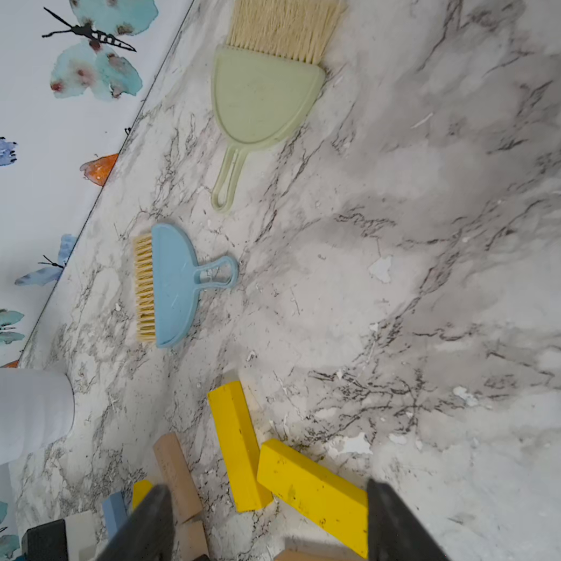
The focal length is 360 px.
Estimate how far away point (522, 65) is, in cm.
17.8
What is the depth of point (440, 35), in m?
0.202
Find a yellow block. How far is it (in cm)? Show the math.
Position in the image: (319, 493)
Endpoints: (304, 515), (333, 474)
Span in pixels = sqrt((333 - 304)^2 + (515 - 474)^2) = 50 px
Real span ≈ 3.5 cm
Depth = focal length * real span / span in pixels = 360 * 3.5 / 50 = 25.2 cm
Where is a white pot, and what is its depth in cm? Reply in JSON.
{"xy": [25, 399], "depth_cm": 48.0}
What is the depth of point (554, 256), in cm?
16.9
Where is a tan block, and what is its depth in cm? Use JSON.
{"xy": [172, 463], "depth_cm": 34.8}
